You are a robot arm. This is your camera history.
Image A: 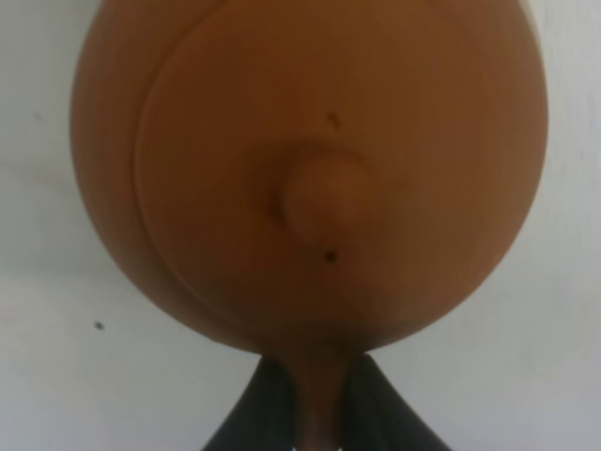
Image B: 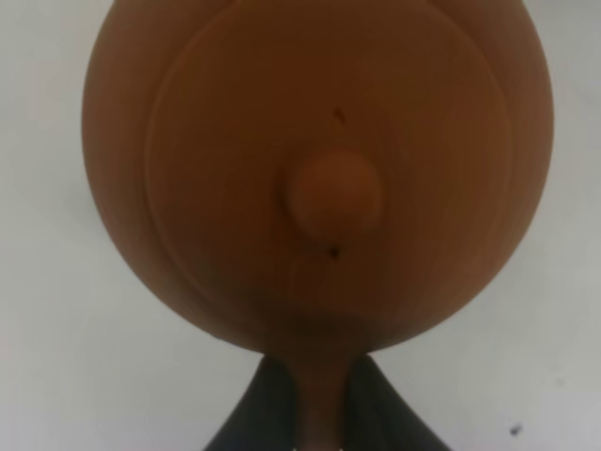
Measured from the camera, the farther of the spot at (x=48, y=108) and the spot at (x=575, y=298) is the spot at (x=48, y=108).
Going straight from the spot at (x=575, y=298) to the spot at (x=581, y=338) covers 1.7 cm.
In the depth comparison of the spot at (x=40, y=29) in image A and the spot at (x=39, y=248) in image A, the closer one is the spot at (x=40, y=29) in image A.
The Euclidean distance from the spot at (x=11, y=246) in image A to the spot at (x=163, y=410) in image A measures 8.0 cm.
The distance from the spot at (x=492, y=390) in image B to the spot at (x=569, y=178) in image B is 9.6 cm.
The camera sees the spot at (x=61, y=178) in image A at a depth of 16.4 cm.
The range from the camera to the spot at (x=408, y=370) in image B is 25.9 cm.
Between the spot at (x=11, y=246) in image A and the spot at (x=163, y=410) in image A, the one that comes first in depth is the spot at (x=11, y=246) in image A.
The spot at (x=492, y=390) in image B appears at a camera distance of 25.0 cm.
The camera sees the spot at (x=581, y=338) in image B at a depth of 23.5 cm.
